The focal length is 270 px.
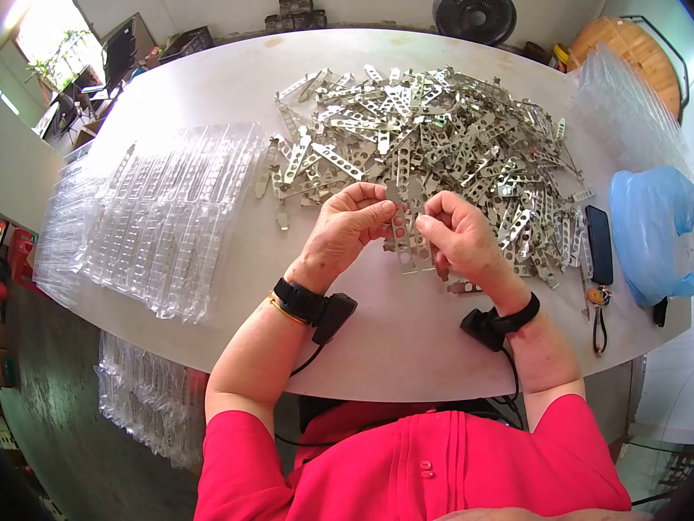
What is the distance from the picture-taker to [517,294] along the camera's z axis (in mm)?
260

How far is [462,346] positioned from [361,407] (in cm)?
20.1

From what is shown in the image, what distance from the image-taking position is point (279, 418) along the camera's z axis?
0.636 m

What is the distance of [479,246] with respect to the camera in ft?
0.864

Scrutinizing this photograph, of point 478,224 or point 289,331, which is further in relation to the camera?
point 289,331

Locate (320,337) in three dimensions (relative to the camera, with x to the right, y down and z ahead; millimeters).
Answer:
(-34, 100, 334)

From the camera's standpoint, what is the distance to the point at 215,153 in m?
0.416

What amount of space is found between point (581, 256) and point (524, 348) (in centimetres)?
24.4

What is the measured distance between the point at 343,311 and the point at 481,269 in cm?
17.2

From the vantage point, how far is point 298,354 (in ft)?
1.102

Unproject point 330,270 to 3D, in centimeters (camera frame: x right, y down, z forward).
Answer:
(-2.0, 1.2, 32.6)

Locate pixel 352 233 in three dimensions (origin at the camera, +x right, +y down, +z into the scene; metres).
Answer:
(0.006, -0.031, 0.308)

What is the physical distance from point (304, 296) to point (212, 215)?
0.214m

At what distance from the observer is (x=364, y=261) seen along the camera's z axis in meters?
0.391

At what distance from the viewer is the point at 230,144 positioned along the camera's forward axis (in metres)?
0.416

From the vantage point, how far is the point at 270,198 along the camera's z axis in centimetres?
42.8

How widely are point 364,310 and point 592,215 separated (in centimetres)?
50.5

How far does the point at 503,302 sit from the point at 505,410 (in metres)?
0.247

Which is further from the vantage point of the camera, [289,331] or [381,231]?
[381,231]

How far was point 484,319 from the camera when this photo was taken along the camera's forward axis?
0.317 metres
